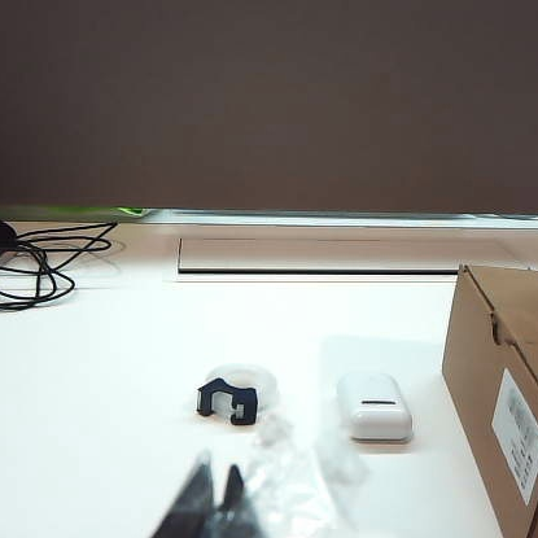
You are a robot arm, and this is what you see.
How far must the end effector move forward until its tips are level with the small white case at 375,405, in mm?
Estimated 207 millimeters.
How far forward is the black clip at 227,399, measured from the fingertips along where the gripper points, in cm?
I'd say 22.5 centimeters.
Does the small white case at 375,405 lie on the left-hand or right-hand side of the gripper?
For the small white case at 375,405, it's right.
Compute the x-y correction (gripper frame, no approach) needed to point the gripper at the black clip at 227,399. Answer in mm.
It's 25 millimeters left and 193 millimeters down.
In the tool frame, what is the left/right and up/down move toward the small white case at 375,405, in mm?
Go 68 millimeters right and 180 millimeters down.
